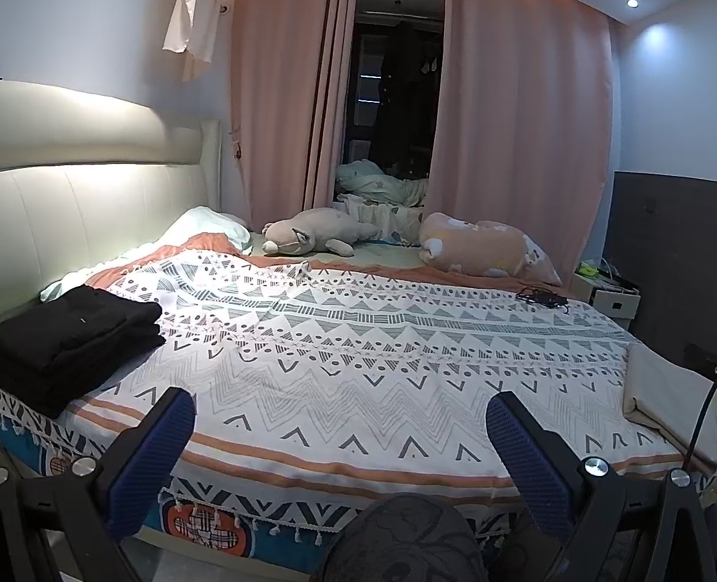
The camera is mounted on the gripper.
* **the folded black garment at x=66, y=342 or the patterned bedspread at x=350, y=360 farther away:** patterned bedspread
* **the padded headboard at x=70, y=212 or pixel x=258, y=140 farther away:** pixel x=258, y=140
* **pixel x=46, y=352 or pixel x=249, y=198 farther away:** pixel x=249, y=198
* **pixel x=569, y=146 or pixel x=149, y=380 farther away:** pixel x=569, y=146
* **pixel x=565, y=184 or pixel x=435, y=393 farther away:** pixel x=565, y=184
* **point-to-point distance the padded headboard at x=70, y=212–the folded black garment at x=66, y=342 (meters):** 0.62
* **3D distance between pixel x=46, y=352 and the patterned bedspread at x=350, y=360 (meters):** 0.53
